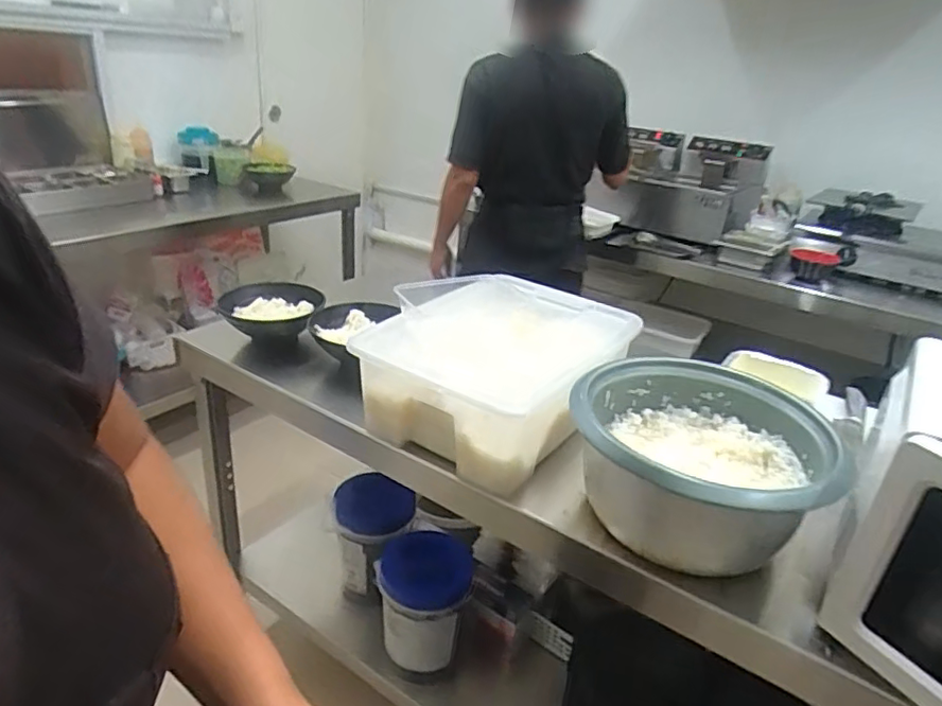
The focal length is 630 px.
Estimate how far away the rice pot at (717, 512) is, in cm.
73.3
